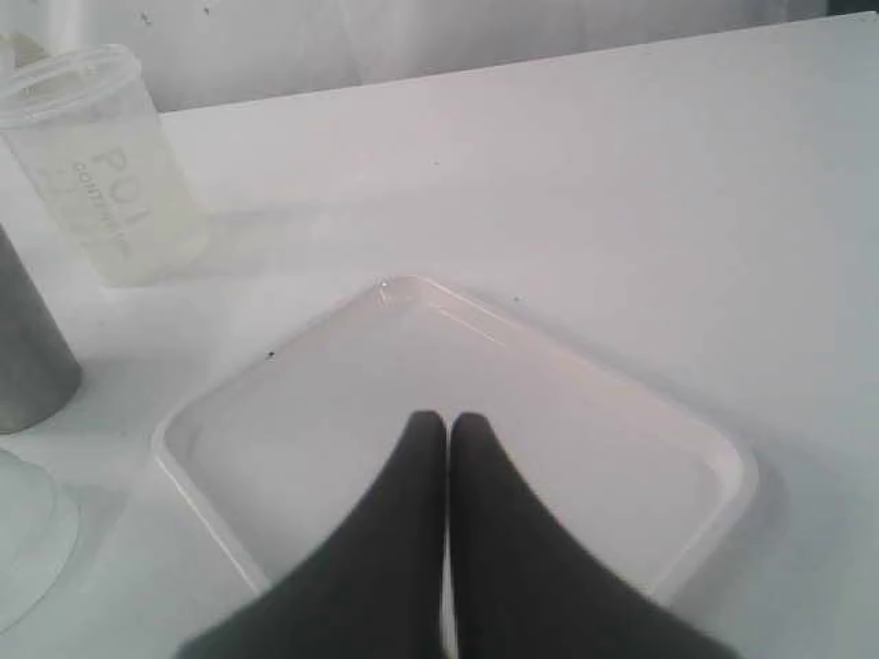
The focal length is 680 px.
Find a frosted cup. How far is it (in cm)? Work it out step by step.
Position in the image: (106, 165)
Endpoints: (52, 57), (144, 282)
Span in pixels = √((144 − 52)² + (282 − 57)²) = 243 px
Real span ≈ 16.6 cm
Depth = focal length × real span / span in pixels = 680 × 16.6 / 243 = 46.5 cm
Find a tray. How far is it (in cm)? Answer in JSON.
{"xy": [275, 427], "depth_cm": 34.9}
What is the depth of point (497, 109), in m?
0.632
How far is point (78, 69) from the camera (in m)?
0.461
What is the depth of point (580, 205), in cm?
47.0
